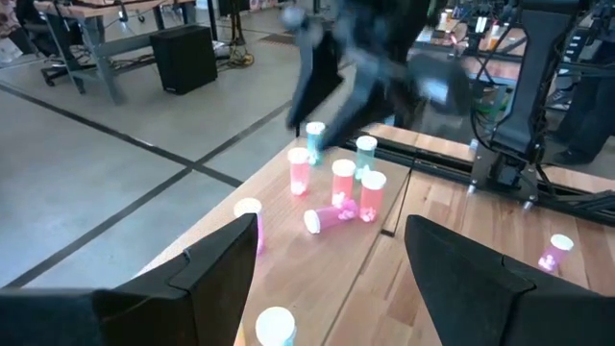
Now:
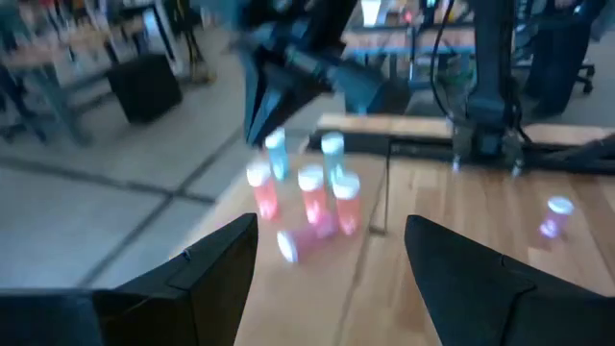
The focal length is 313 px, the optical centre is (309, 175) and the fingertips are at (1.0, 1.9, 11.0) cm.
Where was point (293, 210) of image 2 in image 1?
[318, 194]
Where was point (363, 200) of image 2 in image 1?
[384, 198]
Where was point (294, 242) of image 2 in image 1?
[318, 219]
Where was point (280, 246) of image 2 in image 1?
[305, 220]
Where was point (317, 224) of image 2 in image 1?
[340, 208]
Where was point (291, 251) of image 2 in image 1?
[315, 225]
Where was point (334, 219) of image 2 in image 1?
[356, 208]
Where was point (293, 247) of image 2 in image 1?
[317, 223]
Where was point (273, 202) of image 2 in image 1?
[304, 182]
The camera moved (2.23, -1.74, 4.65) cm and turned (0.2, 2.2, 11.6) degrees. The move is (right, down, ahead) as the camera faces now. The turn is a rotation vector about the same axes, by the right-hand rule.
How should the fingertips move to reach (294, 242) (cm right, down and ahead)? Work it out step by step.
Match in image 1: (318, 219)
Lens distortion: small
Corrected for the turn = (318, 219) rotated by (-0.2, -2.2, -11.6) degrees = (315, 219)
Disparity in y = 219 - 242 = -23 px
Pixels from centre = 219 - 175 = 44 px
Depth = (focal length * move down - pixels from centre * move ahead) / disparity = (313 * (-1.74) - 44 * 4.65) / (-23) = (-544.62 - 204.6) / (-23) = -749.22 / (-23) = 32.6 cm
Right of the camera = (x - centre x) * depth / focal length = (294 - 309) * 32.6 / 313 = -1.6 cm
Down from the camera = (y - centre y) * depth / focal length = (242 - 175) * 32.6 / 313 = 7.0 cm
From the fingertips = (right, down, depth) - fingertips = (-1.6, 7.0, 32.6) - (1.0, 1.9, 11.0) = (-2.6, 5.1, 21.6) cm
Between the fingers? no
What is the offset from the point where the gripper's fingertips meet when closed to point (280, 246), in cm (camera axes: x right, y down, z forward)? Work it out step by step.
Match in image 1: (305, 220)
Lens distortion: small
Corrected for the turn = (305, 220) rotated by (-0.2, -2.2, -11.6) degrees = (302, 222)
Disparity in y = 222 - 246 = -24 px
Pixels from centre = 222 - 175 = 47 px
Depth = (focal length * move down - pixels from centre * move ahead) / disparity = (313 * (-1.74) - 47 * 4.65) / (-24) = (-544.62 - 218.55) / (-24) = -763.17 / (-24) = 31.8 cm
Right of the camera = (x - centre x) * depth / focal length = (280 - 309) * 31.8 / 313 = -2.9 cm
Down from the camera = (y - centre y) * depth / focal length = (246 - 175) * 31.8 / 313 = 7.2 cm
From the fingertips = (right, down, depth) - fingertips = (-2.9, 7.2, 31.8) - (1.0, 1.9, 11.0) = (-3.9, 5.3, 20.8) cm
Between the fingers? no
